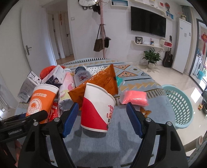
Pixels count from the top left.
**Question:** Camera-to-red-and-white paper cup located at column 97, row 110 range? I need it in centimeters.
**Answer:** approx. 11.9 centimeters

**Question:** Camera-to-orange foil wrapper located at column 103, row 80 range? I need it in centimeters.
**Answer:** approx. 16.4 centimeters

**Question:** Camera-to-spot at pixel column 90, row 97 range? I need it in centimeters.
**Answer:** approx. 12.2 centimeters

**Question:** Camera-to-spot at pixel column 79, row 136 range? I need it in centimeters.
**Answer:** approx. 13.4 centimeters

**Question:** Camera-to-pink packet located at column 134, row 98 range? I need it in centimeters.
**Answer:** approx. 16.9 centimeters

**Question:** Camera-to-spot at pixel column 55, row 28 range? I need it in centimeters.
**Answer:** approx. 206.7 centimeters

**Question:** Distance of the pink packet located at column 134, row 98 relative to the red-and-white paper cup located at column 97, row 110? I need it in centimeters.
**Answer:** approx. 9.5 centimeters

